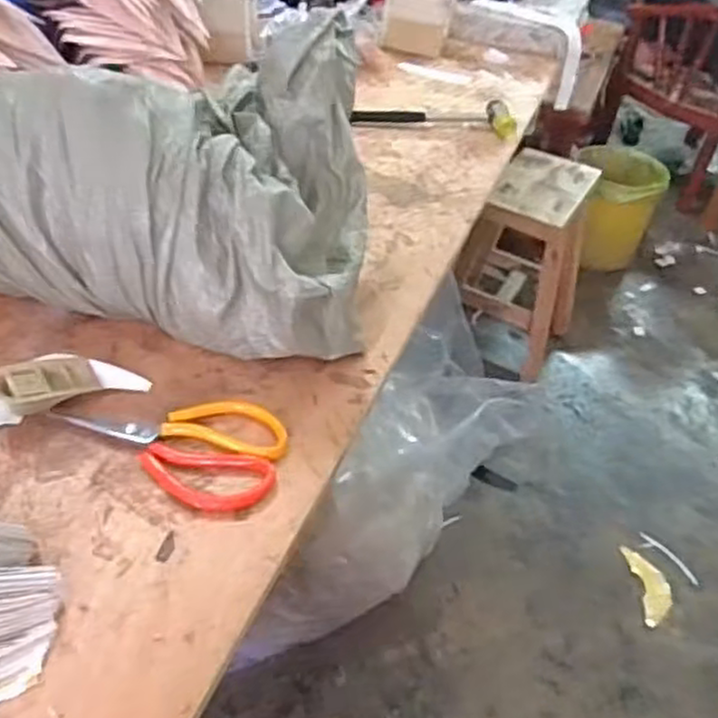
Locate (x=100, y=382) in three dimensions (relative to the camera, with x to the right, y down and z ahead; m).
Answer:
(-0.225, 0.020, 0.626)

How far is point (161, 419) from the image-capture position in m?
0.600

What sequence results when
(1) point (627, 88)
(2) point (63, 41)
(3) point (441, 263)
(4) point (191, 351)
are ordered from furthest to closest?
(1) point (627, 88), (2) point (63, 41), (3) point (441, 263), (4) point (191, 351)

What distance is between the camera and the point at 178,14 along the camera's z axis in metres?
1.038

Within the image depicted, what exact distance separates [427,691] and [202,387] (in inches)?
30.94

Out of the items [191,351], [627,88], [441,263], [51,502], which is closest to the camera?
[51,502]

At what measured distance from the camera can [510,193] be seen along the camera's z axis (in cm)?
155.4

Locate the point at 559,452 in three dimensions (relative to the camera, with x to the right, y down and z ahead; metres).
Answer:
(0.435, 0.202, 1.581)

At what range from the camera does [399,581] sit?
3.546ft

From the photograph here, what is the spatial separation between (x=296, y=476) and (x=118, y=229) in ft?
0.827

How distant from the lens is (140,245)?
601 millimetres

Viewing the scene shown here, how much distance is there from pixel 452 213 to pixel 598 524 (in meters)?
0.821

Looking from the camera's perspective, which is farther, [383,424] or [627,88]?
[627,88]

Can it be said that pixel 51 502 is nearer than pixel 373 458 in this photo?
Yes

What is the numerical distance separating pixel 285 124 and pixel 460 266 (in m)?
1.029

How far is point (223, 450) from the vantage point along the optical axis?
582mm

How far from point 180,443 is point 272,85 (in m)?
0.382

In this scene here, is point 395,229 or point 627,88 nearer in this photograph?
point 395,229

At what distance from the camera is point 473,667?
1216 mm

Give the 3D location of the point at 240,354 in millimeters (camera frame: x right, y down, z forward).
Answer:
(-108, -4, 653)

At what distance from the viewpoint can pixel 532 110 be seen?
1.262m

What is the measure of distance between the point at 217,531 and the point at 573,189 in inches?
51.64

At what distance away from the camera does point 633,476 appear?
1.568m
